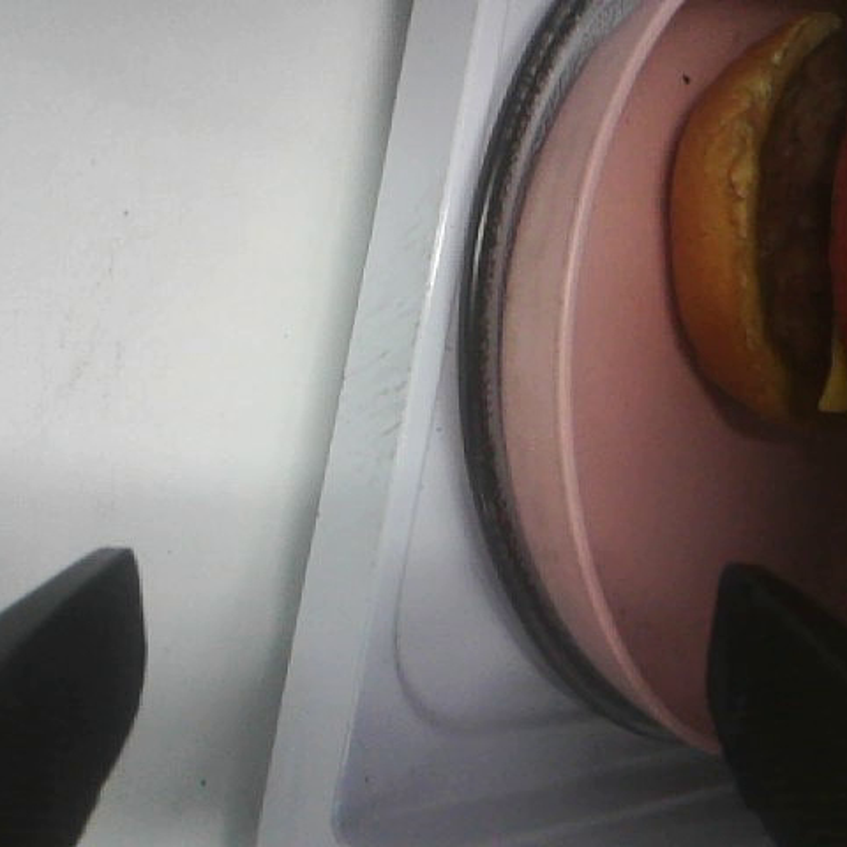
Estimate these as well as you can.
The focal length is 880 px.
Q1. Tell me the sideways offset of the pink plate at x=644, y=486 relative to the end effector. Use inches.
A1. My estimate is 2 inches to the right.

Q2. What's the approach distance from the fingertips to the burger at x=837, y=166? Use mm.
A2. 86 millimeters or so.

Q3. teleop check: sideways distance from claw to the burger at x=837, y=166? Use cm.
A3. Maybe 8 centimeters to the right.

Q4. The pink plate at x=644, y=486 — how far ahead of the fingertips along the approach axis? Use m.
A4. The pink plate at x=644, y=486: 0.10 meters.

